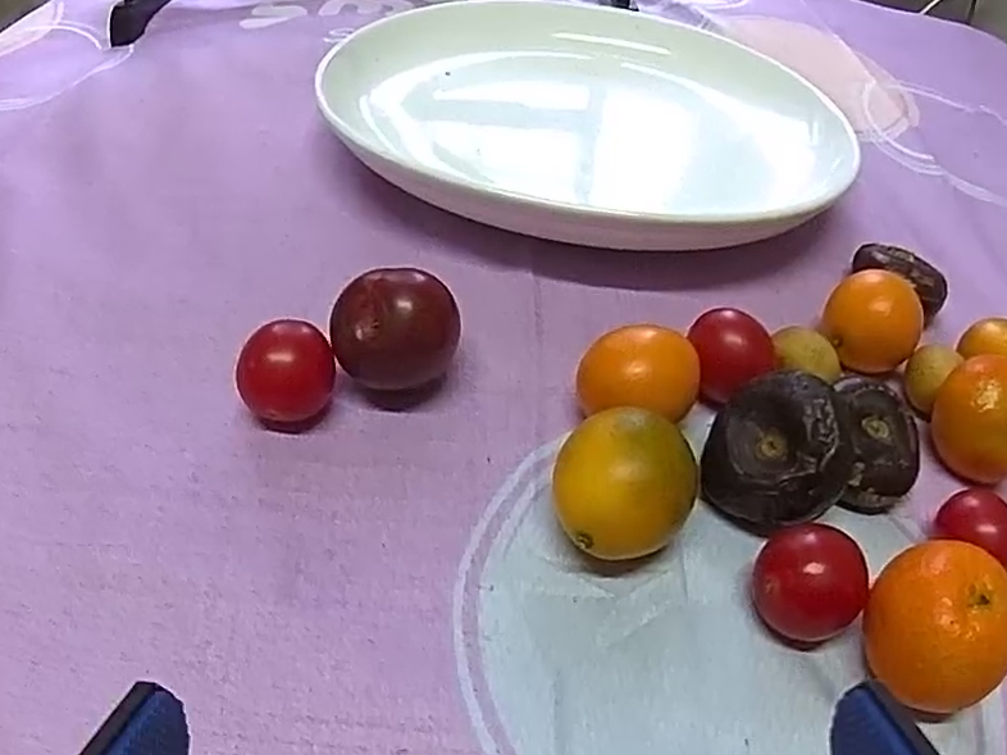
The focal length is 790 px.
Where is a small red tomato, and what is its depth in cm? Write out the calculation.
Location: (287, 360)
Edge pixels: (285, 319), (285, 424)
Size in the image = 424 − 319 = 105 px
True size ≈ 3.1 cm
Depth = focal length × true size / size in the image = 790 × 3.1 / 105 = 23.3 cm
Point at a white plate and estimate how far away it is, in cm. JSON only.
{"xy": [536, 117], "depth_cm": 36.4}
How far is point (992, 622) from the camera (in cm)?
16.8
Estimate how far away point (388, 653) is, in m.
0.191
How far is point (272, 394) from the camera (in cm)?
22.3
